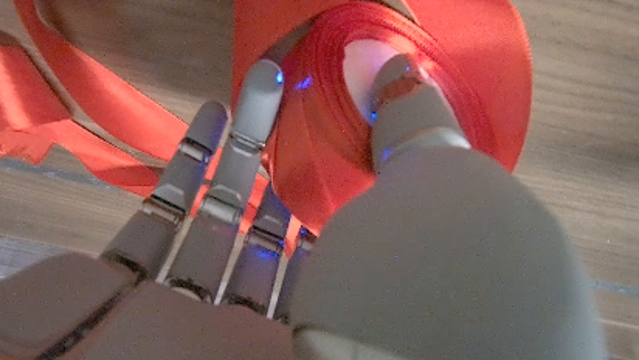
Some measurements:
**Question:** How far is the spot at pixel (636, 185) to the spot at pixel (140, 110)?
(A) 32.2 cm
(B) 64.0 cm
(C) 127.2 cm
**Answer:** (A)

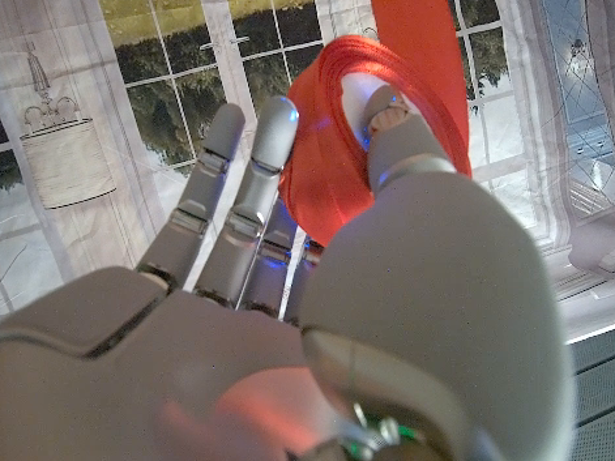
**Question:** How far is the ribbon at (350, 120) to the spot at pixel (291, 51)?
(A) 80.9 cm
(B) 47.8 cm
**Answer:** (B)

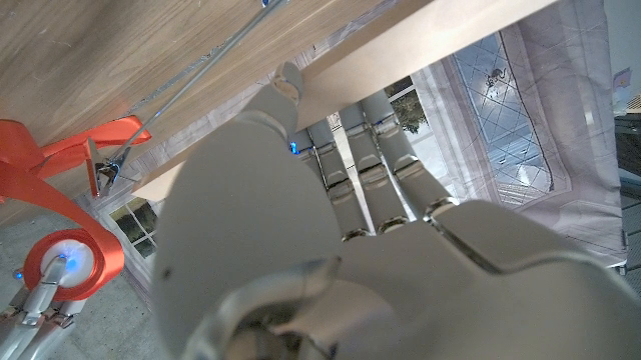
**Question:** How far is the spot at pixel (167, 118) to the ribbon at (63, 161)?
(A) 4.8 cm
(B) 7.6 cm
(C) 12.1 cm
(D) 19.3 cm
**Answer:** (D)

